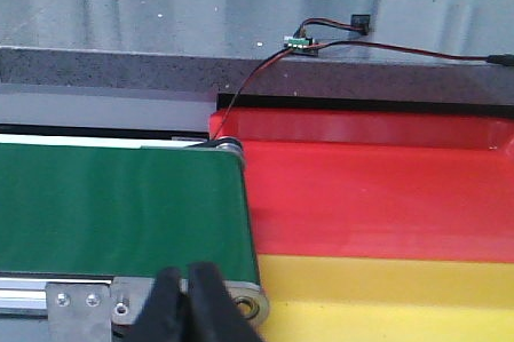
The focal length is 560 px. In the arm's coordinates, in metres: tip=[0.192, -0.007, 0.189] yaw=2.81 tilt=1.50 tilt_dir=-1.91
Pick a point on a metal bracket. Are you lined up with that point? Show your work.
Metal bracket: at (80, 324)
Where the gripper would land if lowered straight down: below the image
Offset right in the image ≈ -0.056 m
Offset up in the image ≈ 0.141 m
Image right, in the arm's axes = (cos(yaw), sin(yaw)) = (cos(2.81), sin(2.81)) = (-0.946, 0.326)
Image up, in the arm's axes = (-sin(yaw), cos(yaw)) = (-0.326, -0.946)
Move = offset right × image right + offset up × image up = -0.056 × (-0.946, 0.326) + 0.141 × (-0.326, -0.946) = (0.007, -0.152) m
Goal = tip + move = (0.192, -0.007) + (0.007, -0.152) = (0.199, -0.159) m
Length of the move = √(0.007² + (-0.152)²) = 0.152 m
Lined up (within 0.02 m)? 0.152 ≥ 0.02, so no
